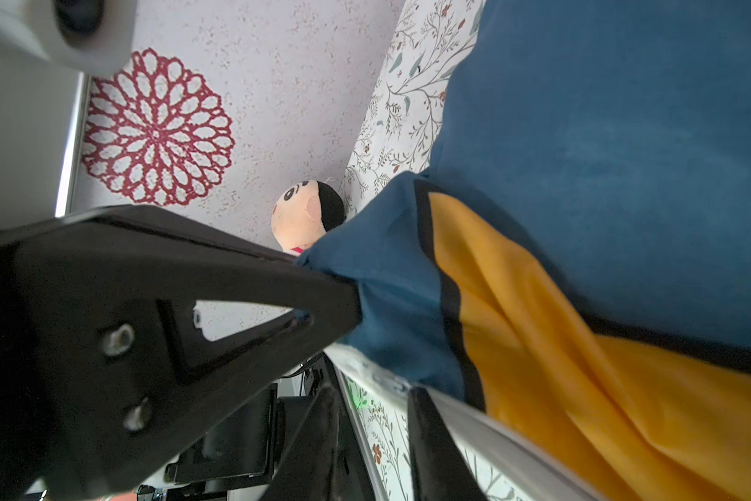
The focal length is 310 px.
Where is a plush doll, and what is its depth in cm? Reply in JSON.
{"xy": [309, 209], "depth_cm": 41.9}
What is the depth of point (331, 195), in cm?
46.4
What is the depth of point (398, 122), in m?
0.406
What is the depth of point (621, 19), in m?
0.086
